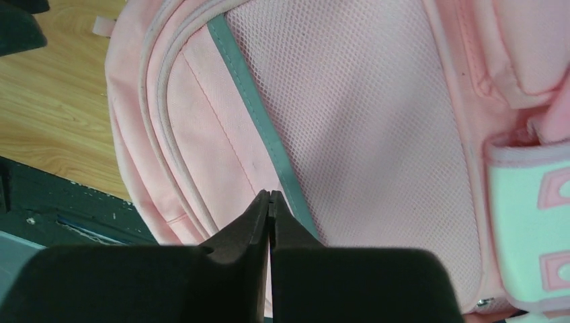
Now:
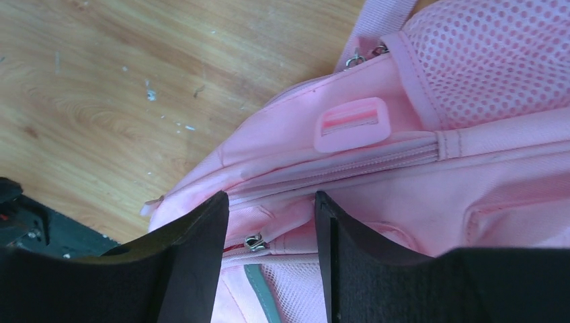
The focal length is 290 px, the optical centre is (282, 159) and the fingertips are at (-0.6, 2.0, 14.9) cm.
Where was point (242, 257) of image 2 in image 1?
[203, 9]
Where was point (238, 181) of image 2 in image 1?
out of view
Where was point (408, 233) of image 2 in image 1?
out of view
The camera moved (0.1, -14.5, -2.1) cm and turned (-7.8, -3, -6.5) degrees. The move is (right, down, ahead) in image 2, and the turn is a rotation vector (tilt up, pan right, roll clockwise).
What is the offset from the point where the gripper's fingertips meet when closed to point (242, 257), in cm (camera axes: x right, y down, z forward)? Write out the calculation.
Match in image 1: (203, 9)
Lens distortion: small
Without the rotation = (203, 9) rotated by (7.8, 3, 6.5) degrees = (234, -51)
Shift in y = -51 - 257 = -308 px
Pixels from centre = -51 - 159 = -210 px
Depth = (focal length * move down - pixels from centre * move ahead) / shift = (290 * (-14.5) - (-210) * (-2.1)) / (-308) = (-4205 - 441) / (-308) = -4646 / (-308) = 15.1 cm
Right of the camera = (x - centre x) * depth / focal length = (242 - 282) * 15.1 / 290 = -2.1 cm
Down from the camera = (y - centre y) * depth / focal length = (257 - 159) * 15.1 / 290 = 5.1 cm
From the fingertips = (right, down, depth) - fingertips = (-2.1, 5.1, 15.1) - (-0.6, 2.0, 14.9) = (-1.5, 3.1, 0.2) cm
Between the fingers? no
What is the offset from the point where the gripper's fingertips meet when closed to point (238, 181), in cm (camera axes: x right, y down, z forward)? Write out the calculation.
Match in image 1: out of view, so can't triangulate
Depth: about 16.0 cm
Right of the camera = (x - centre x) * depth / focal length = (238 - 282) * 16.0 / 290 = -2.4 cm
Down from the camera = (y - centre y) * depth / focal length = (181 - 159) * 16.0 / 290 = 1.2 cm
From the fingertips = (right, down, depth) - fingertips = (-2.4, 1.2, 16.0) - (-0.6, 2.0, 14.9) = (-1.8, -0.8, 1.1) cm
Between the fingers? maybe
